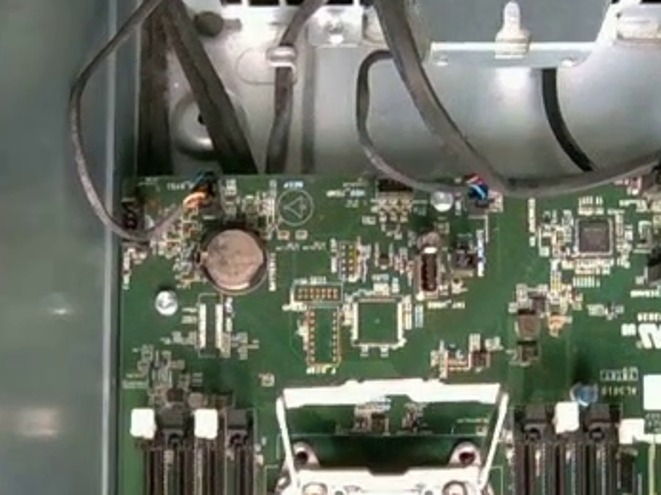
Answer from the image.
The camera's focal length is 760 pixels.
Input: Measure pixel (170, 398) to pixel (433, 149), straight line. (in cm)
Output: approx. 12.9 centimeters
Input: Pixel (433, 149) is it farther from camera than pixel (477, 179)? (yes/no)
Output: yes
Input: is pixel (227, 48) closer than 70 centimeters to the camera
(yes/no)
Output: yes
